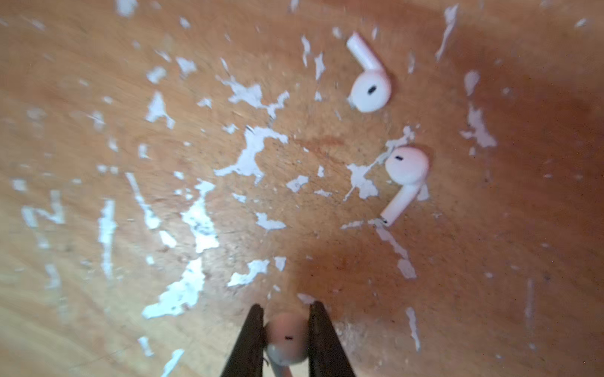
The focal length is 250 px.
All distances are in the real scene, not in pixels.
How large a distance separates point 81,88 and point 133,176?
49 millimetres

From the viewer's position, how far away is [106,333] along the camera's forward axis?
0.127 meters

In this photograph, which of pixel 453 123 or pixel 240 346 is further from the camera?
pixel 453 123

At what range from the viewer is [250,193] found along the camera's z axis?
12.0 centimetres

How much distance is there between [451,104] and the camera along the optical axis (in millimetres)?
115

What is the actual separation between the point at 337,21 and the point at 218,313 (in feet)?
0.465

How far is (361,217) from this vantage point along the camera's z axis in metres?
0.120

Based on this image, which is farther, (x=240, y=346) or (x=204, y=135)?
(x=204, y=135)

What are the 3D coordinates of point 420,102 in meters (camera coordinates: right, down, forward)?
(0.053, -0.037, 0.115)

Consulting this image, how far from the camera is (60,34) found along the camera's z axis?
11.5 centimetres

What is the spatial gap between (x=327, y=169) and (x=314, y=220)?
0.023 metres

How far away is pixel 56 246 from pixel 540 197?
0.233 m

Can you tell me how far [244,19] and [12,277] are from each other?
0.172 m

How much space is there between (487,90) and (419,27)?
0.131 ft

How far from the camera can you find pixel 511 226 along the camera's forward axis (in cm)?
11.9

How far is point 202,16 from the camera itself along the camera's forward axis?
4.46 inches

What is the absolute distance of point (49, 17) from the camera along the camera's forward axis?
0.375 feet

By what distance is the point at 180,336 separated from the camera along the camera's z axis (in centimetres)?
12.6

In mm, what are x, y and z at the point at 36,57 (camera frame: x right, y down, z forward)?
(-135, -62, 116)

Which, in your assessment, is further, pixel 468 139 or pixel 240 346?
pixel 468 139

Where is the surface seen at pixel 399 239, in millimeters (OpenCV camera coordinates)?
(44, 22, 121)
